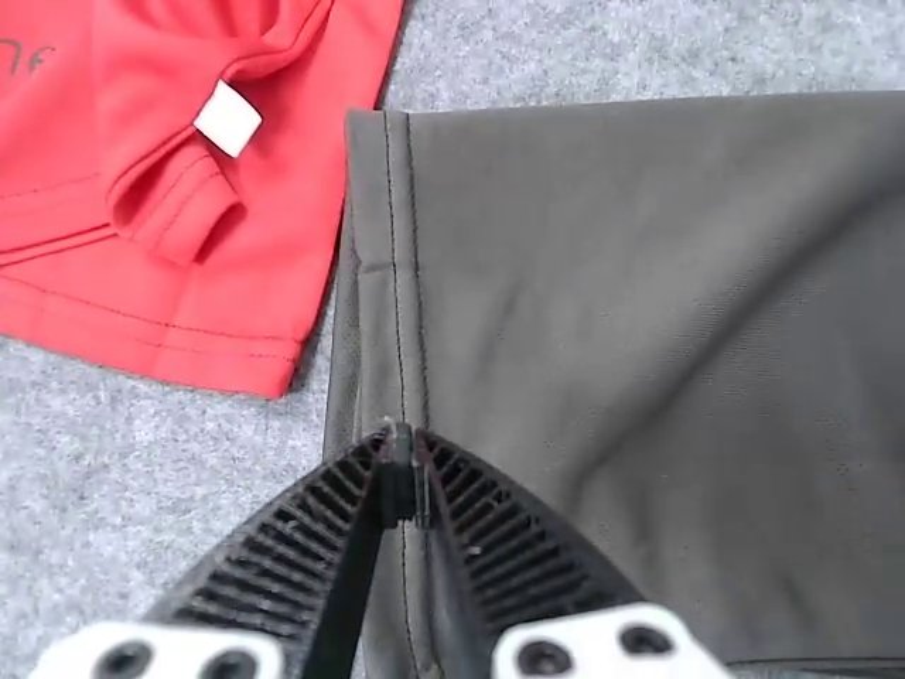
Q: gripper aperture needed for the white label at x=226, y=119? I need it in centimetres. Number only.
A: 1.7
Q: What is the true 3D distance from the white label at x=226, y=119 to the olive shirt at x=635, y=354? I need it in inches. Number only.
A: 5.4
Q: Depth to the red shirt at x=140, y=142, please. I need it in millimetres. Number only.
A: 189
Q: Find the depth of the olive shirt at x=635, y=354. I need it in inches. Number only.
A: 7.1
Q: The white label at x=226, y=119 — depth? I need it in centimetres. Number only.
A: 19.0
